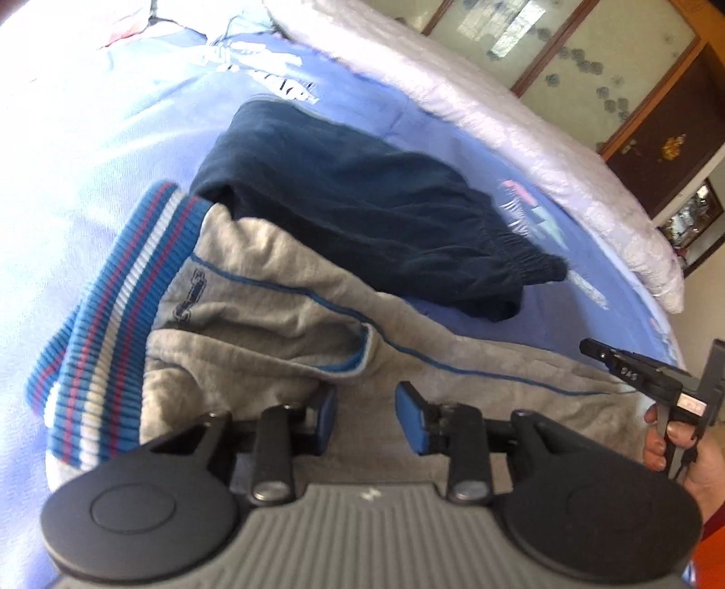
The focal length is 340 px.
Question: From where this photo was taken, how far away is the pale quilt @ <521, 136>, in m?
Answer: That's 0.624 m.

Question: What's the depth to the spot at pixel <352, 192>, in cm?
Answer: 26.1 cm or so.

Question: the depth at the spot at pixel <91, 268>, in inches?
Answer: About 5.8 in from the camera.

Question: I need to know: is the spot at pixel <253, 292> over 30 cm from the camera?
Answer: No

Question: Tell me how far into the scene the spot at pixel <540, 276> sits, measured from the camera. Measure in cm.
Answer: 27.3 cm or so.

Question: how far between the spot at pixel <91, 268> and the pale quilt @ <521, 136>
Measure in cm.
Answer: Around 78.2 cm.

